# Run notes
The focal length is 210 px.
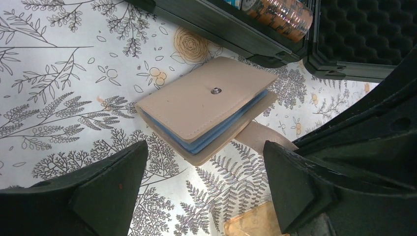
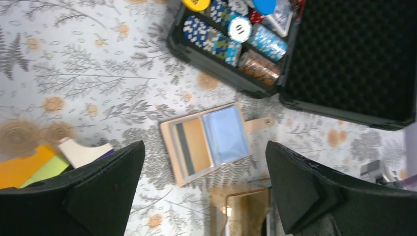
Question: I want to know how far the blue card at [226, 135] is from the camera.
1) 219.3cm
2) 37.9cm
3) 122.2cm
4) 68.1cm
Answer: 2) 37.9cm

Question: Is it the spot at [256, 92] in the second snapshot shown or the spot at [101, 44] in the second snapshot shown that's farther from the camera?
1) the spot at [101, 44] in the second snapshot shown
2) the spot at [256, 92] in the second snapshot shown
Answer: 2) the spot at [256, 92] in the second snapshot shown

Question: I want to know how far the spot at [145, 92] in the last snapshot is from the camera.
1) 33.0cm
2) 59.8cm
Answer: 1) 33.0cm

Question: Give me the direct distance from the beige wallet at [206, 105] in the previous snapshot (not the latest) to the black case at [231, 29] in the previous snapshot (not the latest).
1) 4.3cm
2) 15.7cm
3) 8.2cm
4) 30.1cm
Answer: 3) 8.2cm

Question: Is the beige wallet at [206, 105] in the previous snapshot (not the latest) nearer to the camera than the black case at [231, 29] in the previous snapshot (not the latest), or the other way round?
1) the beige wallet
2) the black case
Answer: 1) the beige wallet

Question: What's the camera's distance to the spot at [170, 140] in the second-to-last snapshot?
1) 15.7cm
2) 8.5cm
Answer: 1) 15.7cm

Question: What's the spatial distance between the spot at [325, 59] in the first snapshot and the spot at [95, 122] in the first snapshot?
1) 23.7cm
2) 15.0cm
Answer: 1) 23.7cm

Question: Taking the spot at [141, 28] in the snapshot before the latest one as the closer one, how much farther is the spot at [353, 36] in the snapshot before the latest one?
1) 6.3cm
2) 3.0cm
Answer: 1) 6.3cm

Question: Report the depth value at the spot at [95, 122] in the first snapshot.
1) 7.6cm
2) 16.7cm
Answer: 2) 16.7cm

